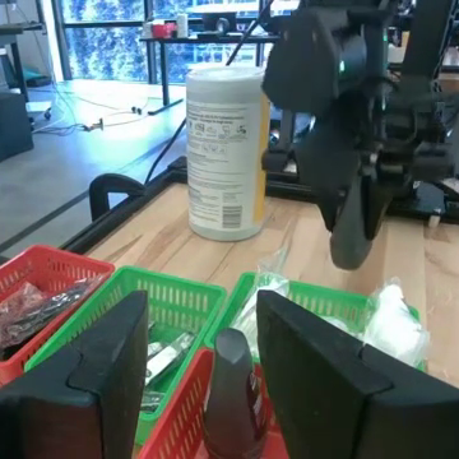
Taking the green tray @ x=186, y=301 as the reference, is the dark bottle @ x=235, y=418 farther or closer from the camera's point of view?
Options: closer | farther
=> closer
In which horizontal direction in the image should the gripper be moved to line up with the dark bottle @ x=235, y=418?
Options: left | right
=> right
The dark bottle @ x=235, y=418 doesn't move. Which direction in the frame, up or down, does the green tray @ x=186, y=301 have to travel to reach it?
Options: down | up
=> down
